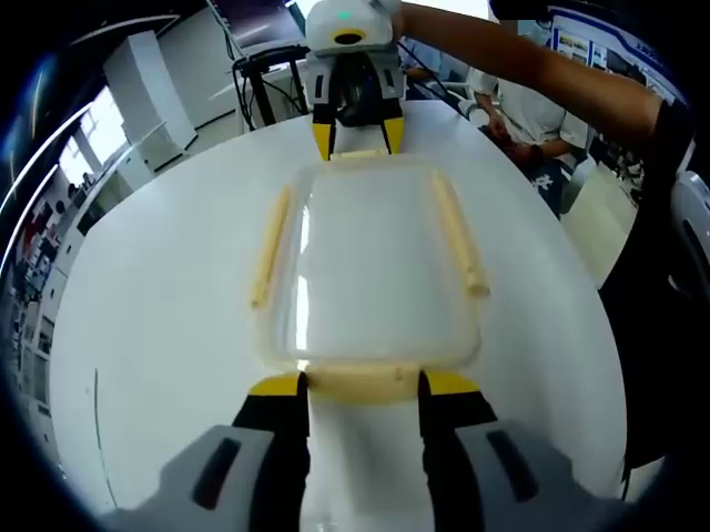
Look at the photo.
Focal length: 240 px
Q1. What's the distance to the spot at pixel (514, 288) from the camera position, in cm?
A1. 14.2

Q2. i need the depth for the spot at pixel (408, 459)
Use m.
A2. 0.095

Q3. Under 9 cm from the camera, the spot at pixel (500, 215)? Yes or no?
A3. no

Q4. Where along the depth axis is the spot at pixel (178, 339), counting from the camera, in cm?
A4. 14.9

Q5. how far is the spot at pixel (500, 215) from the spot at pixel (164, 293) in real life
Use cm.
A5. 33.8

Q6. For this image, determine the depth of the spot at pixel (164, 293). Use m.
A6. 0.178

